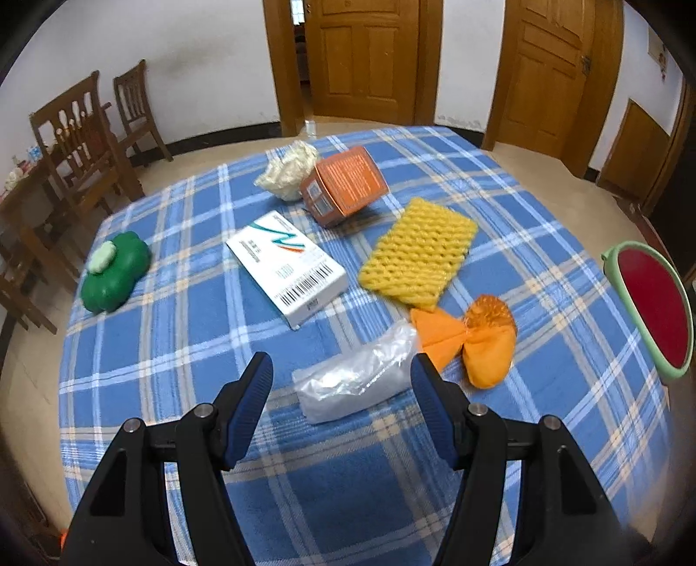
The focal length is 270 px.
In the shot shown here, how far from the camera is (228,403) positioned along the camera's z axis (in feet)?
0.259

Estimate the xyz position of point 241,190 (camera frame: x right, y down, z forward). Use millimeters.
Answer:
(-114, -107, 266)

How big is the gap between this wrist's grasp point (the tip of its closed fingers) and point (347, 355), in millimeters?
2

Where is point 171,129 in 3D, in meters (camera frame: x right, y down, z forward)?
(-1.329, -1.215, 1.460)

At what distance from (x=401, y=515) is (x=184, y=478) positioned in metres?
0.117

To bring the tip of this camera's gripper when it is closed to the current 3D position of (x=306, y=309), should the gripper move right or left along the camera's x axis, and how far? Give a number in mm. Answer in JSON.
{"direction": "left", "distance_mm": 24}

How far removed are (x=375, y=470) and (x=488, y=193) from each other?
0.903 ft

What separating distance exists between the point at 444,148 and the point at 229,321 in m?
0.330

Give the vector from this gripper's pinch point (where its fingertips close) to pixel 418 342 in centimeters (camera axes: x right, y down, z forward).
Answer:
(3.9, -0.6, 0.3)

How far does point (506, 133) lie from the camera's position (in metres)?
1.485

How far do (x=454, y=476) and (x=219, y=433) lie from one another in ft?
0.406

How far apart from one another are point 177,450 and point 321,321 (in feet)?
0.412

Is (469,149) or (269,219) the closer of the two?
(269,219)

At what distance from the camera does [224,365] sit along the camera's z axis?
0.513 ft

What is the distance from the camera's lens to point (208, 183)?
0.285 m

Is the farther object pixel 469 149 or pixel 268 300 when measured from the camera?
pixel 469 149

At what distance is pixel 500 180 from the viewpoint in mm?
265

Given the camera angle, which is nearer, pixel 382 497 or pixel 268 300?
pixel 382 497

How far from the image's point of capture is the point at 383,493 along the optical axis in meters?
0.111

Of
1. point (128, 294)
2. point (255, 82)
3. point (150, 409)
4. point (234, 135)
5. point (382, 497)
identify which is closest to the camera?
point (382, 497)

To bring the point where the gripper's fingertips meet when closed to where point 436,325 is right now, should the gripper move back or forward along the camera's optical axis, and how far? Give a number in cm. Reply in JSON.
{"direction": "forward", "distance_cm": 1.9}

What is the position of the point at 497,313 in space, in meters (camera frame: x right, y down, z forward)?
(0.092, 0.015, 0.143)

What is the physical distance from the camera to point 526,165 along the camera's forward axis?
137.1cm

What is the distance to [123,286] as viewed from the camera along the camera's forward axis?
181mm

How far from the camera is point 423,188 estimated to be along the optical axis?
250mm

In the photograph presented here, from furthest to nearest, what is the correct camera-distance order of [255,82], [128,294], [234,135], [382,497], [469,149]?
1. [234,135]
2. [255,82]
3. [469,149]
4. [128,294]
5. [382,497]

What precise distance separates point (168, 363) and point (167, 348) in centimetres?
1.3
